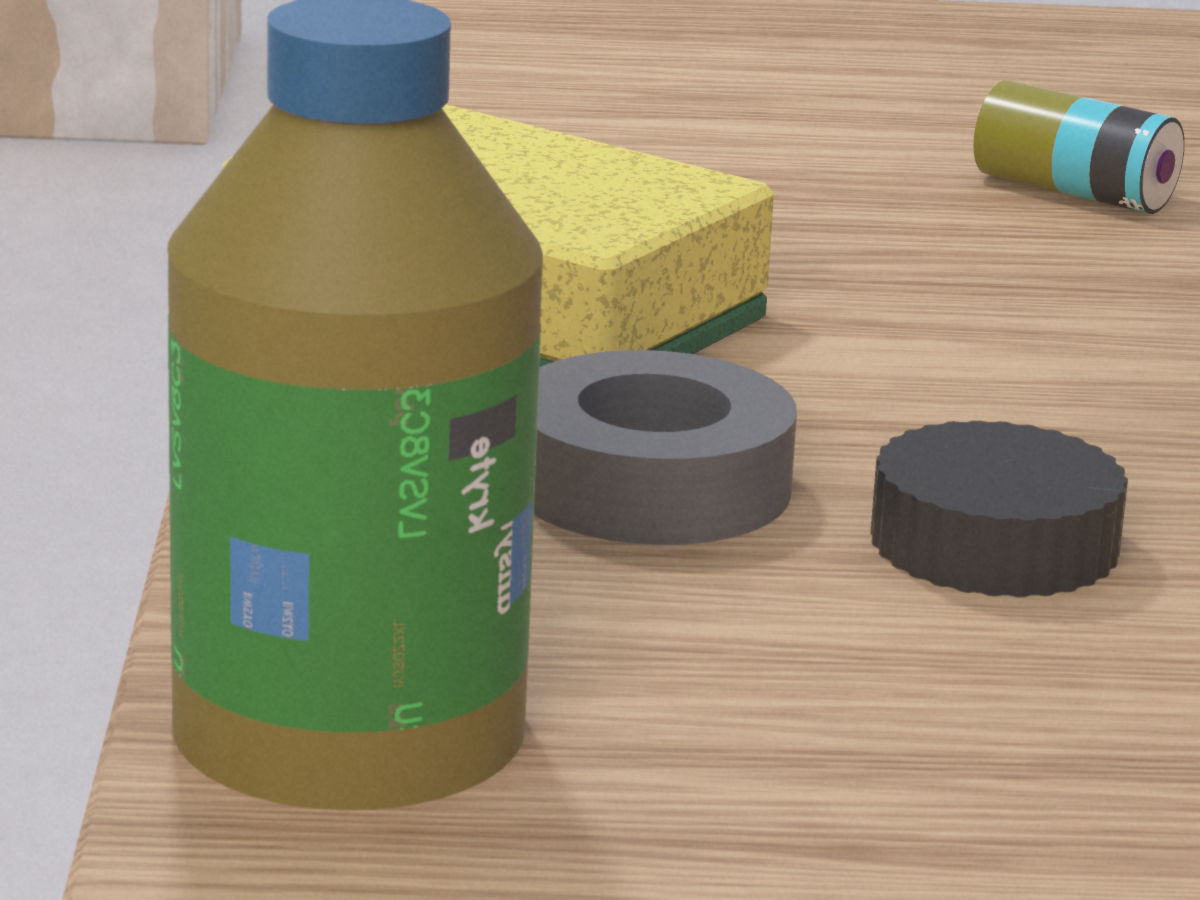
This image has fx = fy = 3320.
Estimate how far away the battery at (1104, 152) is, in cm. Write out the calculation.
Physical size ≈ 5.5 cm
Edges: (976, 123), (1180, 169)
Apparent size = √((1180 - 976)² + (169 - 123)²) = 209 px
Depth = focal length · physical size / apparent size = 3320 · 5.5 / 209 = 87.4 cm
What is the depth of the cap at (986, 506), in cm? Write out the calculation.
Physical size ≈ 5.0 cm
Edges: (873, 494), (1122, 522)
Apparent size = √((1122 - 873)² + (522 - 494)²) = 251 px
Depth = focal length · physical size / apparent size = 3320 · 5.0 / 251 = 66.1 cm
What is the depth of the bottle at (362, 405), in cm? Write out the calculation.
Physical size ≈ 6.2 cm
Edges: (169, 405), (537, 405)
Apparent size = 537 - 169 = 368 px
Depth = focal length · physical size / apparent size = 3320 · 6.2 / 368 = 55.9 cm
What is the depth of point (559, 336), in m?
0.738
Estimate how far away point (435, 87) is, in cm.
53.9
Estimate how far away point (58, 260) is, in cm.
276.5
